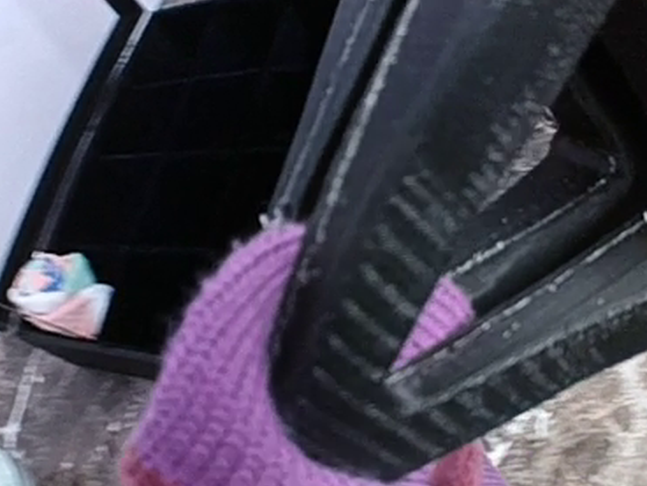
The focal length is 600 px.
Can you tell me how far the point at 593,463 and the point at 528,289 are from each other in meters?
0.313

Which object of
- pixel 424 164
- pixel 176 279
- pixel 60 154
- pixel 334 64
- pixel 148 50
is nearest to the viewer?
pixel 424 164

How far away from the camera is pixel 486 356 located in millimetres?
63

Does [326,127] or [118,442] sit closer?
[326,127]

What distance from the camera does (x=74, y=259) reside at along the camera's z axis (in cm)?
43.8

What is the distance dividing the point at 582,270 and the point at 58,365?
0.531m

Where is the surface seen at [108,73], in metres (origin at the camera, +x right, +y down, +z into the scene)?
(-0.212, -0.165, 0.551)

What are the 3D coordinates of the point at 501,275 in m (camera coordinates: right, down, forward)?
(0.023, 0.004, 0.075)

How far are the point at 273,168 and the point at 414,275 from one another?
0.404 m

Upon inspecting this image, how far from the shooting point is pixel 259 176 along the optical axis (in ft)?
1.495

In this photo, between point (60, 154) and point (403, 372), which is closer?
point (403, 372)

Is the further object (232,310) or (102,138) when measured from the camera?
(102,138)

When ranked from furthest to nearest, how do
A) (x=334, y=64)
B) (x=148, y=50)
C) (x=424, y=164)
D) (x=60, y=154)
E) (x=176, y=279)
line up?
(x=148, y=50) → (x=60, y=154) → (x=176, y=279) → (x=334, y=64) → (x=424, y=164)

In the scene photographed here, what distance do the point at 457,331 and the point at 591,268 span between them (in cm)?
1.8

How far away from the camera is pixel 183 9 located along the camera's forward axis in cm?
55.9

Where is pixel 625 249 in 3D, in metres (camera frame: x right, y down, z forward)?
(0.036, 0.001, 0.067)

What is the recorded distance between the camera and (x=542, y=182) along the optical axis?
0.280ft

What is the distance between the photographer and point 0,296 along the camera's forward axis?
44.5 cm

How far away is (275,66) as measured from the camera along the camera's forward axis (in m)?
0.499

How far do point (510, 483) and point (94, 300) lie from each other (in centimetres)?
32.0

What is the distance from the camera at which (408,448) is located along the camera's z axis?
64mm

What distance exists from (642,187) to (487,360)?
0.033m

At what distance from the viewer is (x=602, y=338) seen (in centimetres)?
6.1
